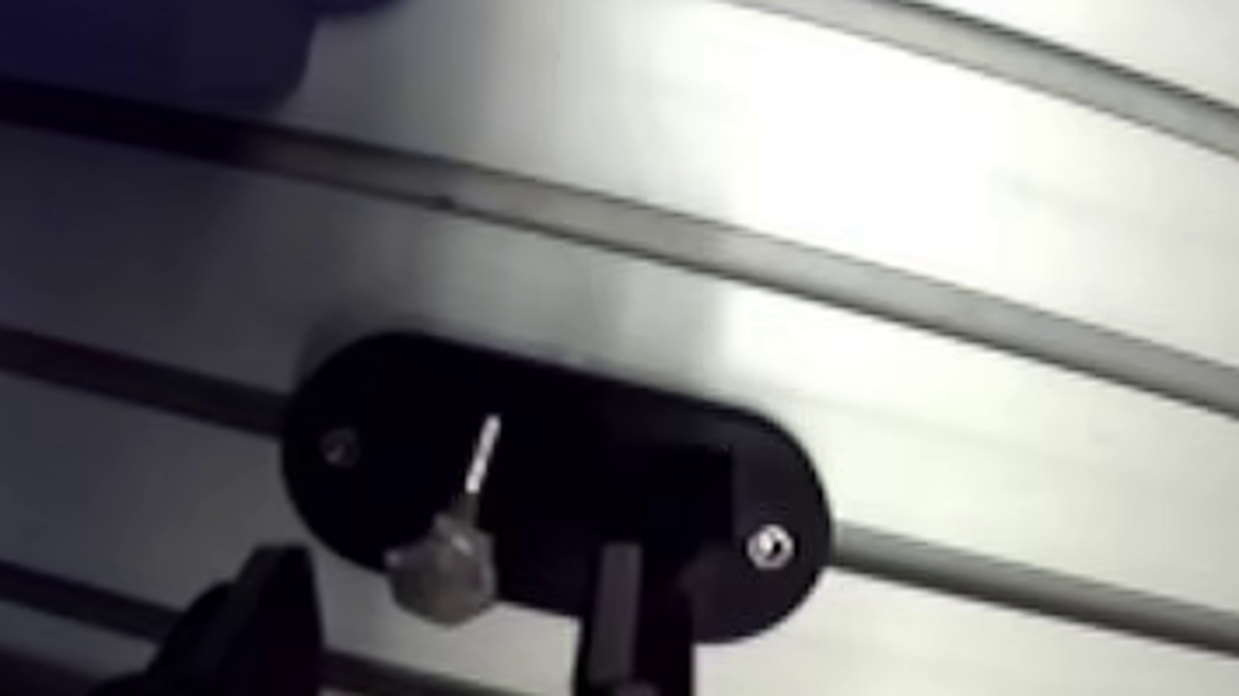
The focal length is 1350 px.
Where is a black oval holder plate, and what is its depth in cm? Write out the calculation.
Position in the image: (642, 463)
Endpoints: (284, 426), (829, 553)
Size in pixels = √((829 − 284)² + (553 − 426)²) = 560 px
True size ≈ 10.4 cm
Depth = focal length × true size ÷ size in pixels = 1350 × 10.4 ÷ 560 = 25.1 cm
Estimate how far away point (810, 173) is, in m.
0.241
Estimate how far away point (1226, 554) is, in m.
0.265
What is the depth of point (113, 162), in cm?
23.5
